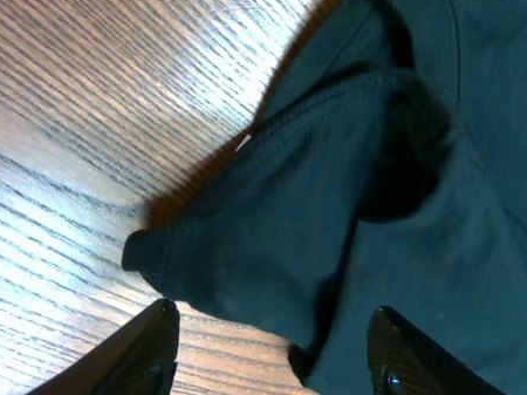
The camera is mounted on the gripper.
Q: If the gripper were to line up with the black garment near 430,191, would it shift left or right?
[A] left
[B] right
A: B
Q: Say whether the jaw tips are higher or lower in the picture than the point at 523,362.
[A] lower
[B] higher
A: B
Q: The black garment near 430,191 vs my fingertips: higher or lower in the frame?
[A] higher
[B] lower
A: A
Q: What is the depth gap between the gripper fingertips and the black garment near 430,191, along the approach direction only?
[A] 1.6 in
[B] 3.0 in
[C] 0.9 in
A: B
